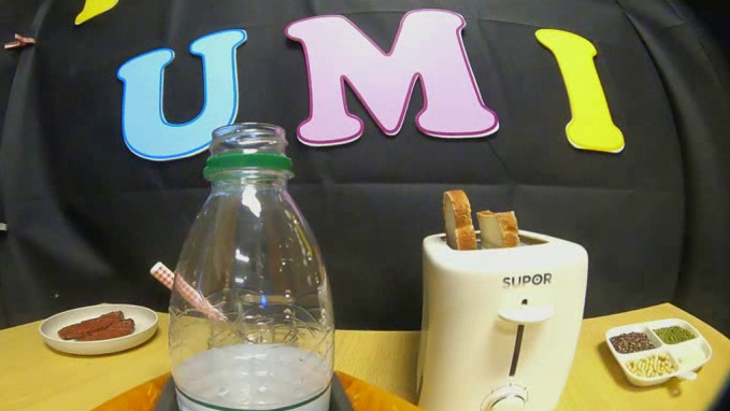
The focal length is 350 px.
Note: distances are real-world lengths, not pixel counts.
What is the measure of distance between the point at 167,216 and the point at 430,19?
68.0cm

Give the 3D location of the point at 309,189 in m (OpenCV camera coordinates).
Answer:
(-0.091, -0.030, 0.574)

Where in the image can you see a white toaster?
(504,328)

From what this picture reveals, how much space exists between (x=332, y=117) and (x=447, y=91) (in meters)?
0.206

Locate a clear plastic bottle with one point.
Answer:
(254, 339)

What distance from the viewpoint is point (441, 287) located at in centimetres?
23.4

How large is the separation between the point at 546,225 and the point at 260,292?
564mm

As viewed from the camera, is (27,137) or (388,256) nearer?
(388,256)

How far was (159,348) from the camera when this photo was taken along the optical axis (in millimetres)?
375

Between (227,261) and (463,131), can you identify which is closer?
(227,261)

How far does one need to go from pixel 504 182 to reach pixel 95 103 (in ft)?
2.988

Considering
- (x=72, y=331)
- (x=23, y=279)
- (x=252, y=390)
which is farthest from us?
(x=23, y=279)

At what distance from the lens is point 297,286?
103 mm

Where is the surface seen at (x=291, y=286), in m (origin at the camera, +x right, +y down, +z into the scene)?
(-0.021, 0.028, 0.102)

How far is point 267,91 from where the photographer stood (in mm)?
595

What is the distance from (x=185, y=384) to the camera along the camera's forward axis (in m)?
0.088

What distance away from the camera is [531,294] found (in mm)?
205

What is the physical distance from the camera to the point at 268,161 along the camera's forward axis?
10.8 centimetres

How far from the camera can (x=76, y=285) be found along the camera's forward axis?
62.8cm
